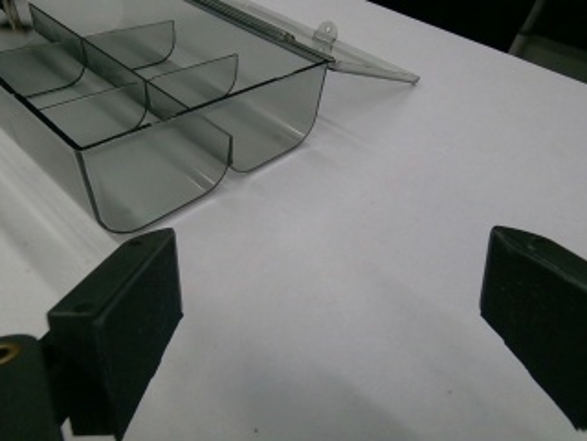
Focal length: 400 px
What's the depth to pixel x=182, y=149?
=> 0.15m
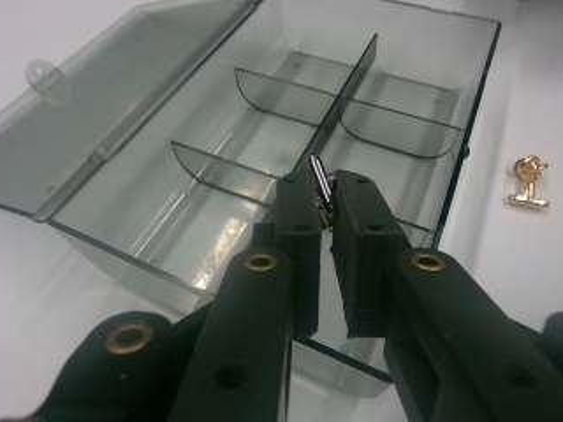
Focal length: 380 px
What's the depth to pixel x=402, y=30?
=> 0.21m
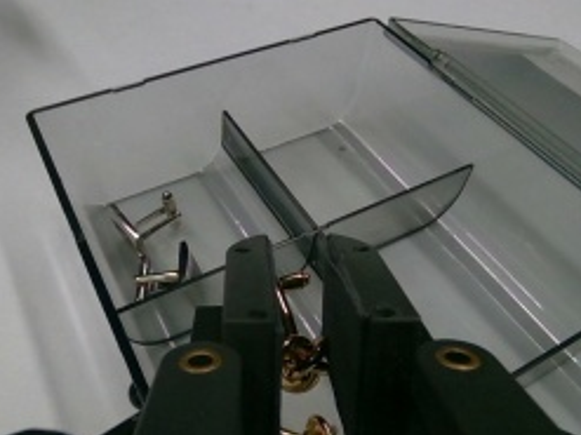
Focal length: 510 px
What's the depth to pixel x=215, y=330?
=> 0.08m
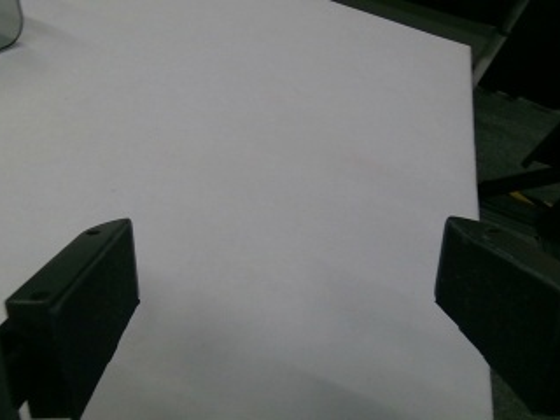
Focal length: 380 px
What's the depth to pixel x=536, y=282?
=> 0.07m
